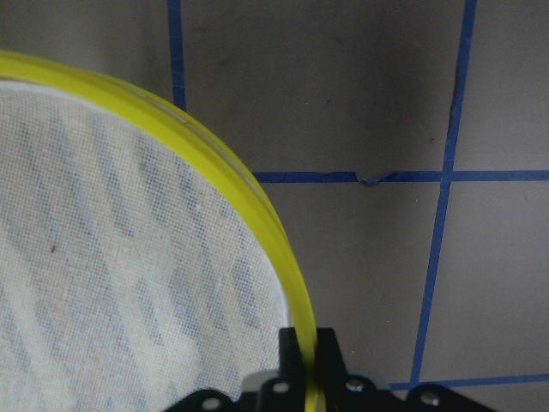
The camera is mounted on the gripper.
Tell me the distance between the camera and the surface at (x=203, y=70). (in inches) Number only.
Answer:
12.6
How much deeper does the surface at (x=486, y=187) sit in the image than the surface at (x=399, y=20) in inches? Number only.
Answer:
2.0
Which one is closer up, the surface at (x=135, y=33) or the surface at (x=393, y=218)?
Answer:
surface at (x=135, y=33)
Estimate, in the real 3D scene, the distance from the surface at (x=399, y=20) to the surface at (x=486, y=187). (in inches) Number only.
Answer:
6.8
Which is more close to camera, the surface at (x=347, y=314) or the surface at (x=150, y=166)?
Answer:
surface at (x=150, y=166)
